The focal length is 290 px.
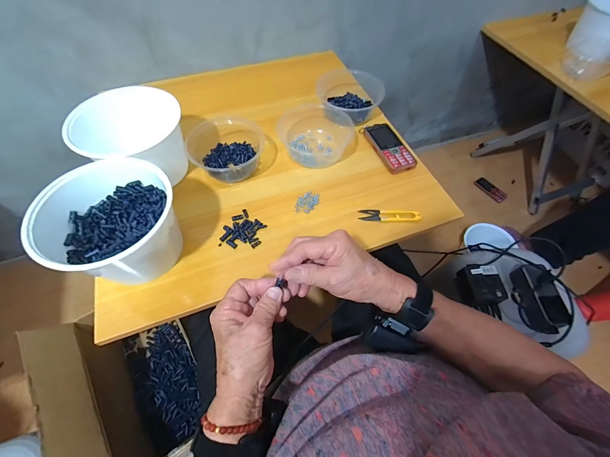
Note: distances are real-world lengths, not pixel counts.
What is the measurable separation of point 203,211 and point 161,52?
1.456ft

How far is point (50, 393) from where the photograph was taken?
1.798 feet

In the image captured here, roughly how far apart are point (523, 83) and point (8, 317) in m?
1.966

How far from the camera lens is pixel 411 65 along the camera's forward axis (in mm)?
949

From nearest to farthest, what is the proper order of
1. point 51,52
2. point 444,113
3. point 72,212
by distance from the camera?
1. point 72,212
2. point 51,52
3. point 444,113

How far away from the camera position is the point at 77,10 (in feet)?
1.886

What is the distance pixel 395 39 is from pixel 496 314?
80.9 centimetres

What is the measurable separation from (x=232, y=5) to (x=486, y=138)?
50.69 inches

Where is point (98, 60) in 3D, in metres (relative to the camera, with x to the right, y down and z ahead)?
(-0.460, -0.374, 0.653)

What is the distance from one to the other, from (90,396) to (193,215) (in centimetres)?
45.6

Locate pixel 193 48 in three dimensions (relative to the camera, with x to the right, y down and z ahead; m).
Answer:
(-0.262, -0.423, 0.680)

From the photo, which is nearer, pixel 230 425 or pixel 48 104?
pixel 230 425

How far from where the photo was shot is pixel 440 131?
1.249 m

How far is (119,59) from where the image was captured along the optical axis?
0.662 metres

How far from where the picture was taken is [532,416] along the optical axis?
0.235 meters

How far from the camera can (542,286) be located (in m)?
0.579

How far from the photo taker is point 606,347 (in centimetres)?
87.5

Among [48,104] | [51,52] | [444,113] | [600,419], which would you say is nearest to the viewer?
[600,419]

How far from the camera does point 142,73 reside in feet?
2.277

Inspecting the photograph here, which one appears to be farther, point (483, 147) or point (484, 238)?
point (483, 147)

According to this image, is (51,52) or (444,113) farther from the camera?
(444,113)

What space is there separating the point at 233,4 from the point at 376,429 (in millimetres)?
815

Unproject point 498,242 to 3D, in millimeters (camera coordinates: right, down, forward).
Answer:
(647, 45, 931)
